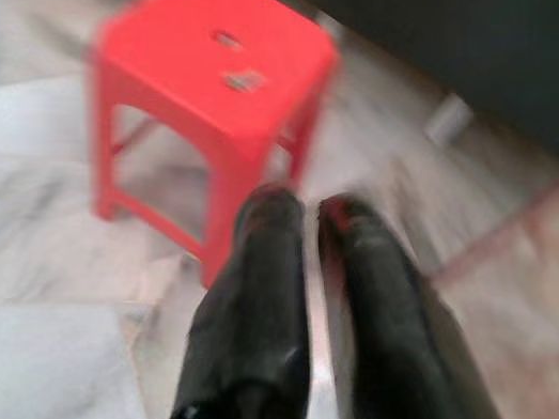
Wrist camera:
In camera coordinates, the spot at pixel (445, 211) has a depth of 104.8 centimetres.
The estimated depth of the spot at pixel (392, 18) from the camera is 91.6 centimetres.
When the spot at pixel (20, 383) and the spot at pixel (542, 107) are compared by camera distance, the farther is the spot at pixel (542, 107).
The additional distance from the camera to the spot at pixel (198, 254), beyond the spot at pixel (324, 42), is 17.4 centimetres.
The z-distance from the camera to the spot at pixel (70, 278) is 80.7 centimetres.
